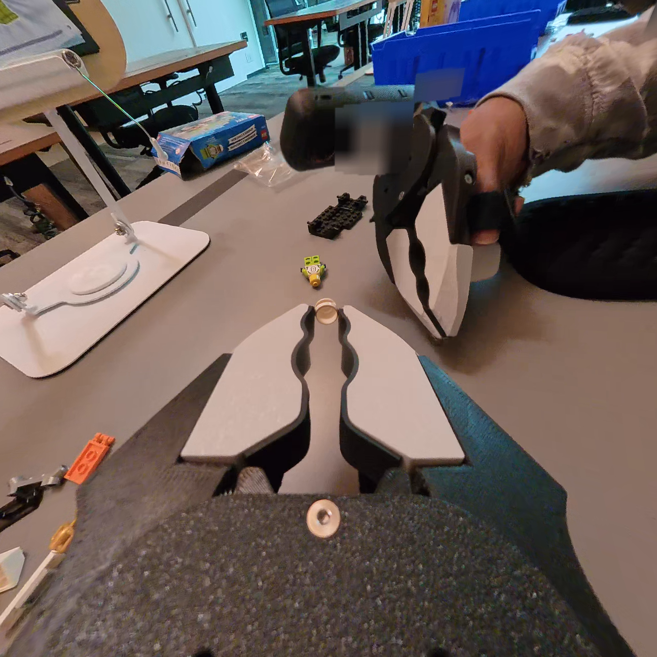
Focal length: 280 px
<question>Depth of the point at (325, 306) from the viewer, in centimeters? No need to be exact. Spell it out.</question>
<answer>Fourteen centimetres.</answer>
<question>Depth of the point at (356, 1) from the viewer, in centimeters? No need to be exact. Spell it out.</question>
<answer>Two hundred forty-three centimetres.</answer>
<question>At what distance from the camera does the point at (643, 525) appear, in centimeters? No need to be exact. Spell it out.</question>
<answer>Thirteen centimetres.</answer>
